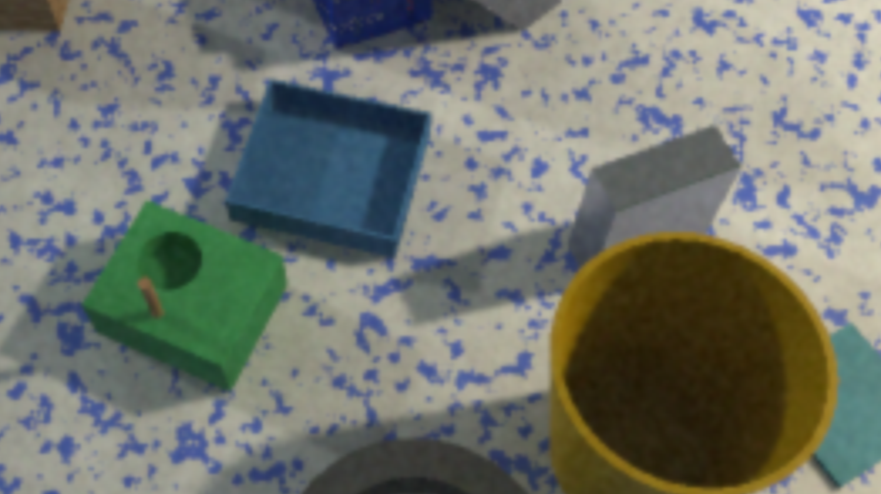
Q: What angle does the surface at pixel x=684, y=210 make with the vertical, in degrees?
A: about 0 degrees
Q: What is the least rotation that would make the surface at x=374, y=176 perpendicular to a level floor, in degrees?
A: about 90 degrees
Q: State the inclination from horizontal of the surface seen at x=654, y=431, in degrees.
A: about 0 degrees
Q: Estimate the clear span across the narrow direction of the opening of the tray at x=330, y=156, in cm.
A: about 6.5 centimeters
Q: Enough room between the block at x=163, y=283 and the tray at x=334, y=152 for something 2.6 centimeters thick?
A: no
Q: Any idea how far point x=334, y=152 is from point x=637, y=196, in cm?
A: about 15.1 centimeters
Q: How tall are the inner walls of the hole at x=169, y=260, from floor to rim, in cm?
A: about 1.3 centimeters
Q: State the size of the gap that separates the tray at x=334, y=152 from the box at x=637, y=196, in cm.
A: about 7.2 centimeters
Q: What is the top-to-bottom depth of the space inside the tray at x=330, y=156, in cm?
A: about 1.6 centimeters
